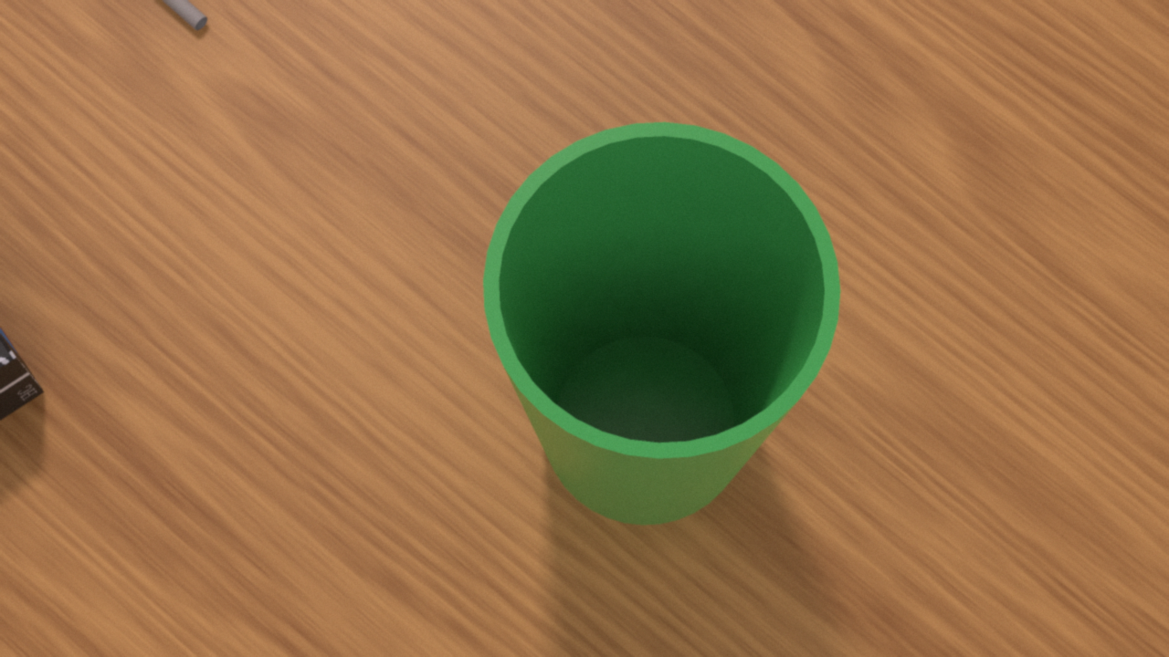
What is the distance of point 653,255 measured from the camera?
1.487 ft

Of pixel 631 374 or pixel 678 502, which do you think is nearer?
pixel 678 502

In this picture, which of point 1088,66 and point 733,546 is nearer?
point 733,546

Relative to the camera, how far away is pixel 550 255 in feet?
1.410

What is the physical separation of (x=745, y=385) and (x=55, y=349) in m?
0.163

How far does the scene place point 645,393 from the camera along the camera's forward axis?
48.7 centimetres

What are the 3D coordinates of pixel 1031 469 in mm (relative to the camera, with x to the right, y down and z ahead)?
(104, 33, 486)

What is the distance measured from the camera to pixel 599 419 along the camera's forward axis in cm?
48.5

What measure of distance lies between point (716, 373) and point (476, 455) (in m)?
0.059

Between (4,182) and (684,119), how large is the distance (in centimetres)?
16.7

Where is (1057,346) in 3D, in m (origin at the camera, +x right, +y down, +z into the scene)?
(0.112, 0.004, 0.496)

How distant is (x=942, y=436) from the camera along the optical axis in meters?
0.488

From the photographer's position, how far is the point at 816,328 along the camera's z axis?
0.397m

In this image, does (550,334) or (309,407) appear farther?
(309,407)

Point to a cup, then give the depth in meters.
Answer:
(658, 312), 0.479 meters

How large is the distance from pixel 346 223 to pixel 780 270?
0.127 meters

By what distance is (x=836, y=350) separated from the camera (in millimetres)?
495

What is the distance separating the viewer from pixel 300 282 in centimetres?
49.9
